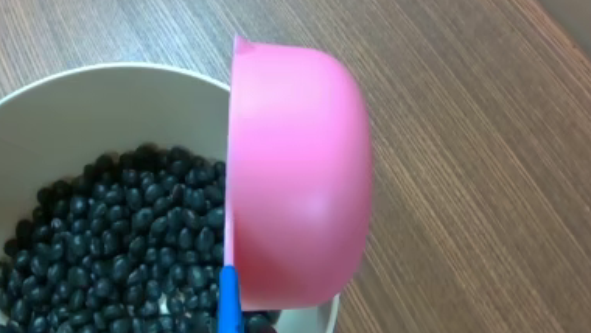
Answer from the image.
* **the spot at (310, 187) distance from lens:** 119 mm.
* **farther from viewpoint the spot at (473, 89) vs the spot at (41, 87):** The spot at (473, 89).
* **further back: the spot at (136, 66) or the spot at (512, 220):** The spot at (512, 220).
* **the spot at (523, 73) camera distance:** 362 mm.
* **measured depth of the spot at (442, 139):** 334 mm.
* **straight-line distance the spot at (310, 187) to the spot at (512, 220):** 236 mm.
